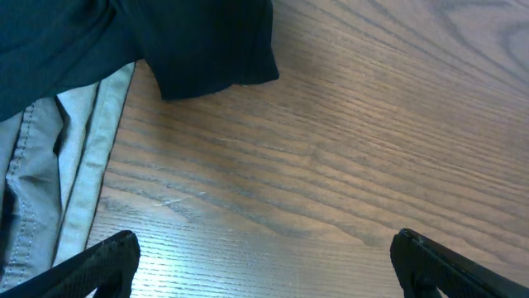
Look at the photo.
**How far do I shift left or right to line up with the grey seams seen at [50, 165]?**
0.135 meters to the left

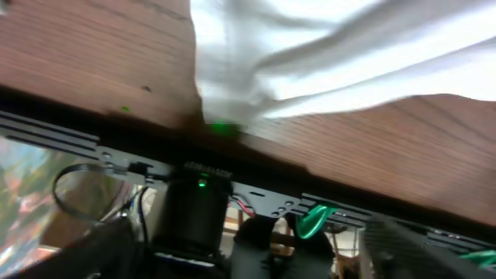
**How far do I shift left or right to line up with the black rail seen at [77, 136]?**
0.160 meters to the left

